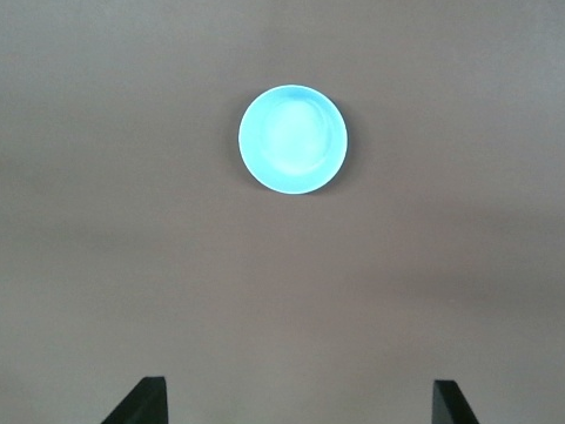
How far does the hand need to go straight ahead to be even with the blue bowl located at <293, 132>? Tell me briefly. 15.4 inches from the fingertips.
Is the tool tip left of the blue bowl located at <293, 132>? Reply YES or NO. NO.
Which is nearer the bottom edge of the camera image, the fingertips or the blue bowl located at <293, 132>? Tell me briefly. The fingertips are nearer the bottom of the camera image than the blue bowl located at <293, 132>.
